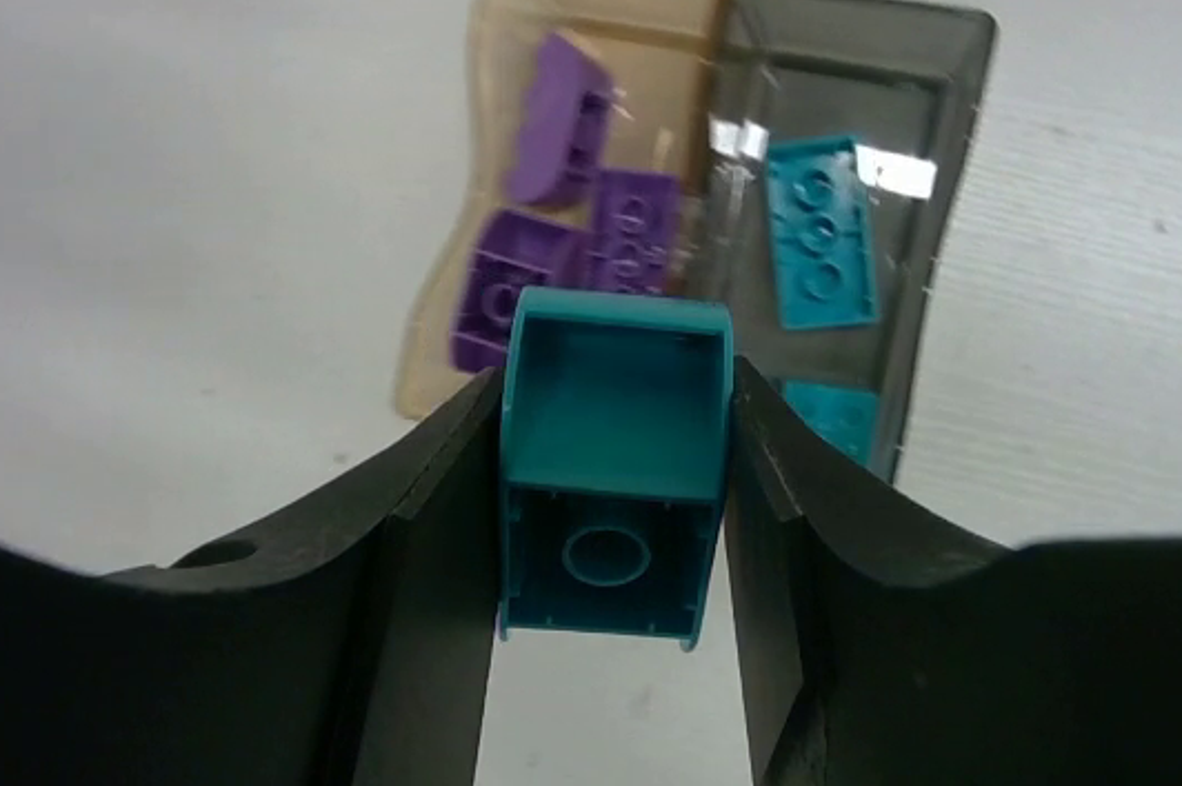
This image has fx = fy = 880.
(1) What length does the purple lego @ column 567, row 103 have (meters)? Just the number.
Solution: 0.055
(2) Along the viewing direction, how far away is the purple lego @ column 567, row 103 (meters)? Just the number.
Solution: 0.310
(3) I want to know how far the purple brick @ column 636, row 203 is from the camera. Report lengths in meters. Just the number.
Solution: 0.313
